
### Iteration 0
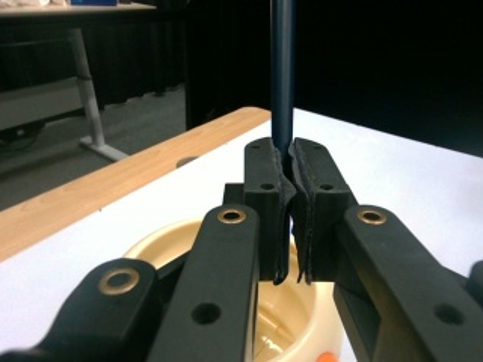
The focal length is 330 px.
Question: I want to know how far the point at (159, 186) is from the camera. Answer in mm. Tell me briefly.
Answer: It's about 370 millimeters away.

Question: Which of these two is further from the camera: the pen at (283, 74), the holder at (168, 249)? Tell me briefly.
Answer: The holder lies farther out.

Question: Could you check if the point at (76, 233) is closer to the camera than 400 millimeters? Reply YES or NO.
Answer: YES

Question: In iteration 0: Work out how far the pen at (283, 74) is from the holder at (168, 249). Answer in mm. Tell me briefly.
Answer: Close to 109 millimeters.

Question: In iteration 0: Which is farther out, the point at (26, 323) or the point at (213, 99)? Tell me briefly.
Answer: Looks like the point at (213, 99).


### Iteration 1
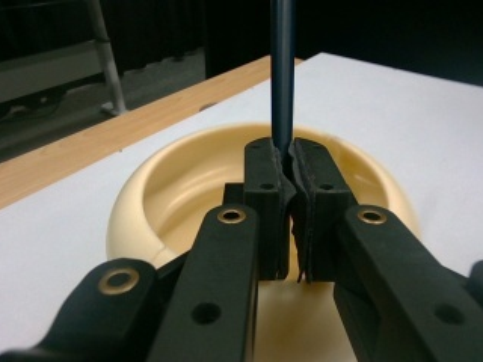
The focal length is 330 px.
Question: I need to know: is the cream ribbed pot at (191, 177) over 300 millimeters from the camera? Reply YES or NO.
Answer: NO

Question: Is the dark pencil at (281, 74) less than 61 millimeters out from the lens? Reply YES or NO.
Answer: NO

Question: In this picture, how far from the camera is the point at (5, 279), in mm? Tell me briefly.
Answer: I'd estimate 196 millimeters.

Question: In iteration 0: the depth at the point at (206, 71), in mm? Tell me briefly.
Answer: Roughly 1371 millimeters.

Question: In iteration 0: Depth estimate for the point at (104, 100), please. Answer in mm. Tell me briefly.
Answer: 2434 millimeters or so.

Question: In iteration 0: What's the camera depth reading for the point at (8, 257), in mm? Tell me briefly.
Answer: Close to 300 millimeters.

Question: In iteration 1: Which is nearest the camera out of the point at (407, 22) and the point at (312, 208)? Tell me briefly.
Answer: The point at (312, 208) is closest.

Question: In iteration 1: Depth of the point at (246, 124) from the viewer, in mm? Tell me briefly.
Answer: Somewhere near 141 millimeters.

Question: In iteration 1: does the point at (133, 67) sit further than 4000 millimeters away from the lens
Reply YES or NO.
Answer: NO

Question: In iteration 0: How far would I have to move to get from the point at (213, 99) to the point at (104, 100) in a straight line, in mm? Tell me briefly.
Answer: My estimate is 1357 millimeters.

